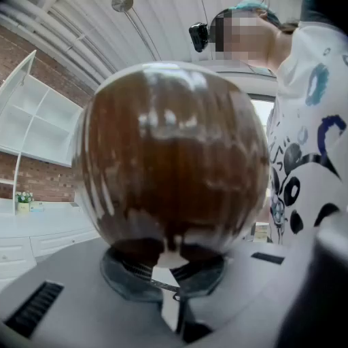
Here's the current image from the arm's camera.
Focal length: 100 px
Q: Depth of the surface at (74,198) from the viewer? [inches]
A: 37.2 in
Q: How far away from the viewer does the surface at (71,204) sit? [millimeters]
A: 787 mm
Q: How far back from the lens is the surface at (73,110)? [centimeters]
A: 72.0 cm
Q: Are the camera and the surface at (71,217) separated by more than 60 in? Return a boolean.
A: false
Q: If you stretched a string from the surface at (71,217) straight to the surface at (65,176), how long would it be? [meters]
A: 0.531 m
